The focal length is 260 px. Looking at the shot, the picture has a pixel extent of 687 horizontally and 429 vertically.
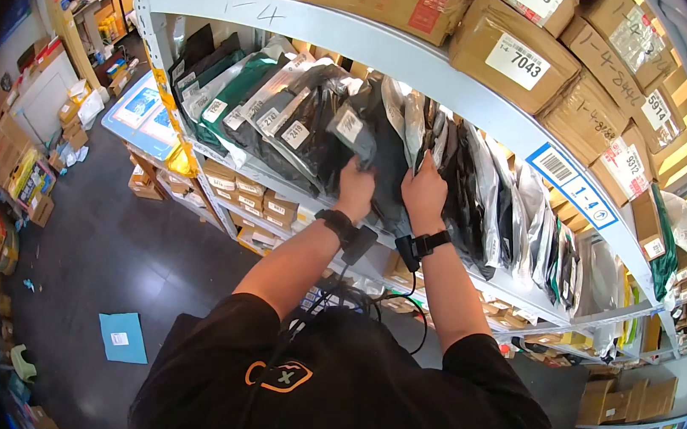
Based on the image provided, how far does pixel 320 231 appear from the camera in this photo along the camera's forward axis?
0.414 metres

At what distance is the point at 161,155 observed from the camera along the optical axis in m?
0.673

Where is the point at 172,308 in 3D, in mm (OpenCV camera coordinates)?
(-961, 524, 1163)

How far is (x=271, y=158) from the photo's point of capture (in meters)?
0.531

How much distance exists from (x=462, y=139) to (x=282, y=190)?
44.1cm

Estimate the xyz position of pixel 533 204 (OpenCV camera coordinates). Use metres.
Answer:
(0.539, -0.030, 0.597)

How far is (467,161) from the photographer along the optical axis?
1.722ft

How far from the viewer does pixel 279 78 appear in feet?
1.696

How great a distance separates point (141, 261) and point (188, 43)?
51.21 inches

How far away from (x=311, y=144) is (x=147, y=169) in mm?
1063

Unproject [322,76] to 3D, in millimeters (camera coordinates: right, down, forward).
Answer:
(-55, -346, 589)

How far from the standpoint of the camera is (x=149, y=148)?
0.669 m

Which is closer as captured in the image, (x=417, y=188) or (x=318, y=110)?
(x=417, y=188)

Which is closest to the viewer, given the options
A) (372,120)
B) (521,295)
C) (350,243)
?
(350,243)

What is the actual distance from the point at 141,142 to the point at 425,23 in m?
0.907

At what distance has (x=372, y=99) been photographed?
1.609ft

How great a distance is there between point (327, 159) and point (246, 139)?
0.589ft

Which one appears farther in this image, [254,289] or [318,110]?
[318,110]

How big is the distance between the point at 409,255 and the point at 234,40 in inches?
27.96

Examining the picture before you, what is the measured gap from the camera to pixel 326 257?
0.412m

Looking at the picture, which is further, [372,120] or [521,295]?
[521,295]

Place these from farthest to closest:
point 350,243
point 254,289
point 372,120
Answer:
point 372,120 → point 350,243 → point 254,289

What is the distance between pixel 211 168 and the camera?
0.721 meters
